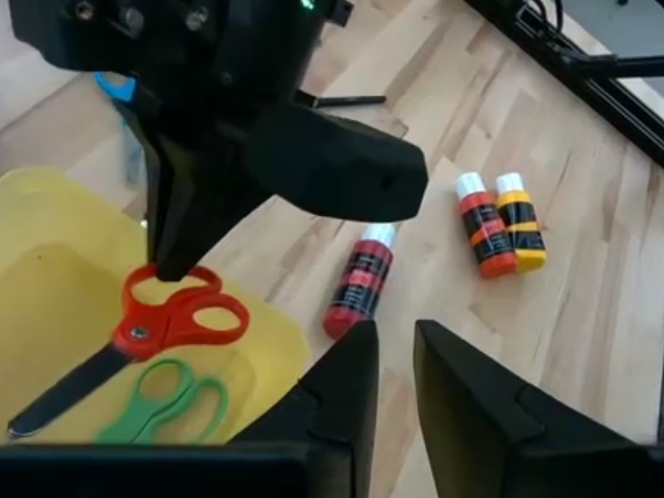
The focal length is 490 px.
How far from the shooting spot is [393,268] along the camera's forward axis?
1.360 ft

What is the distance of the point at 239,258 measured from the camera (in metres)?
0.364

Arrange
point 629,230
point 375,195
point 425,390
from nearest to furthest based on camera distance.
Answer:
point 425,390 < point 375,195 < point 629,230

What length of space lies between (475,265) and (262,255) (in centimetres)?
20.2

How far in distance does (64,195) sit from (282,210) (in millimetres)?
159

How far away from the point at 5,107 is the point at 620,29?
3225mm

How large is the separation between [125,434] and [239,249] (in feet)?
0.473

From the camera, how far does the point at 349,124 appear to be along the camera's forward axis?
18.7 centimetres

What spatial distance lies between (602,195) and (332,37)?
0.370 meters

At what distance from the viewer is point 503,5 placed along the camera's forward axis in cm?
64.6

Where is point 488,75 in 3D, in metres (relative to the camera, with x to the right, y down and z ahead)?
(0.192, -0.213, 0.597)

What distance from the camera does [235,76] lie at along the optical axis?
0.606ft

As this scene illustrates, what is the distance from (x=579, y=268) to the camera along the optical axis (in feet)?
1.668

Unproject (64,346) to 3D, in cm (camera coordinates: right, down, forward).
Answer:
(-15.6, 5.7, 29.4)

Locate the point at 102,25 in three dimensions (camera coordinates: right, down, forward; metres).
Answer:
(-0.067, -0.066, 0.148)

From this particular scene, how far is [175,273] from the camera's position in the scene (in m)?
0.235

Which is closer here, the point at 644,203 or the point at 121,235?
the point at 121,235

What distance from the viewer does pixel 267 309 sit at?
295mm

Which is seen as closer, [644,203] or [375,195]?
[375,195]

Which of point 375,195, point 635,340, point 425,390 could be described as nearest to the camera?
point 425,390

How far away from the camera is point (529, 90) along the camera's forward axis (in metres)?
0.620

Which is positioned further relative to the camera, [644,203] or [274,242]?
[644,203]

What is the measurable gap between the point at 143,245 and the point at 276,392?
0.125 meters
